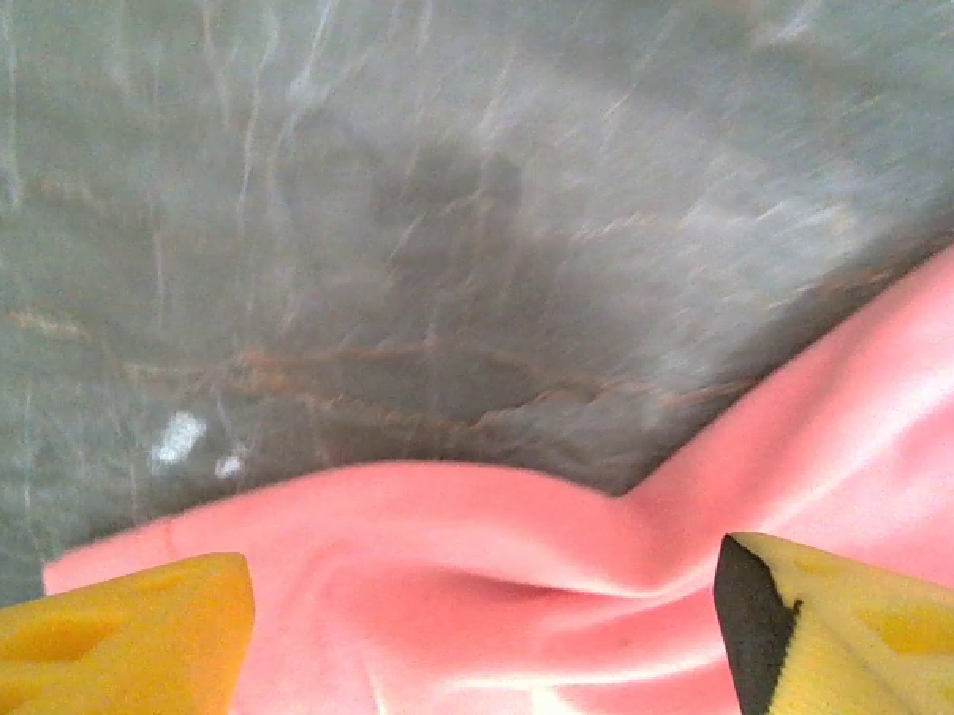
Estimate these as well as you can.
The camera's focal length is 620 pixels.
[request] How far does the TCP still need to travel forward to reach the level of the pink cloth at (426, 589) in centimetres?
[reply] That'd be 2.7cm.
[request] In the wrist camera, up or down from the end effector centerline, how far is the pink cloth at (426, 589) in centimetres?
[reply] 3.5cm down in the tool frame.
[request] Where's the pink cloth at (426, 589) relative to the claw, left or right?
[reply] The answer is left.
